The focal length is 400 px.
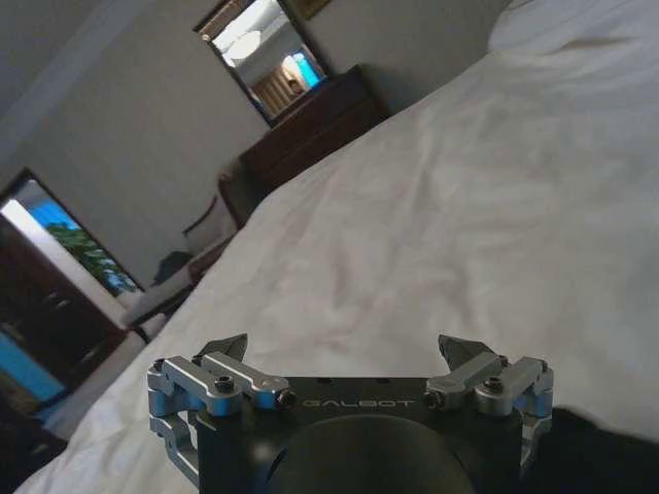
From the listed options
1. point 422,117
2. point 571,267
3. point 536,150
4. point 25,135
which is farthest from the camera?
point 25,135

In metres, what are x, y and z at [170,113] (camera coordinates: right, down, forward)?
(-1.361, -1.206, 3.536)

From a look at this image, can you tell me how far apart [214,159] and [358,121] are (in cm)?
146.9

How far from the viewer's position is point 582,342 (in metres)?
0.236

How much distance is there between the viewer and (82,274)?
4.796 metres

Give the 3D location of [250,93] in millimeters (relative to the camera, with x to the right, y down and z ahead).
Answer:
(-612, -1302, 3323)

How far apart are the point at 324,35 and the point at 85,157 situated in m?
2.524

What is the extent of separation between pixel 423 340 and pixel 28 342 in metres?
4.821

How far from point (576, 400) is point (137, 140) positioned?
408.9cm

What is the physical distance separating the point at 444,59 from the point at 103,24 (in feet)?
9.065

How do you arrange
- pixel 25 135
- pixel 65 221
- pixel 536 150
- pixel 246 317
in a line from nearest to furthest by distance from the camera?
pixel 536 150 → pixel 246 317 → pixel 25 135 → pixel 65 221

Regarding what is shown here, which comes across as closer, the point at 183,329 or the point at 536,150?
the point at 536,150

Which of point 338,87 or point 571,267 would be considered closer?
point 571,267

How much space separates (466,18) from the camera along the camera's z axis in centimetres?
291.8

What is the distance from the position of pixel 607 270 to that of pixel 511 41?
1.098 m

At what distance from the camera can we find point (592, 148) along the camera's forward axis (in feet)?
1.308

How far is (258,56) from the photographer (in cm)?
320.8

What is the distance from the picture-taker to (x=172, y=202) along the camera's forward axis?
3900 millimetres

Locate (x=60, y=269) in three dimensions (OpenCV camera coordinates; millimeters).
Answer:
(-3012, 216, 4550)

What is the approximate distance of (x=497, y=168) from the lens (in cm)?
49.1

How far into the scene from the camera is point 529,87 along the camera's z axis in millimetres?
684

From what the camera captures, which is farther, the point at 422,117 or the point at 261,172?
the point at 261,172

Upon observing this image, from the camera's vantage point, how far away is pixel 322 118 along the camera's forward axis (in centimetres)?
290.9
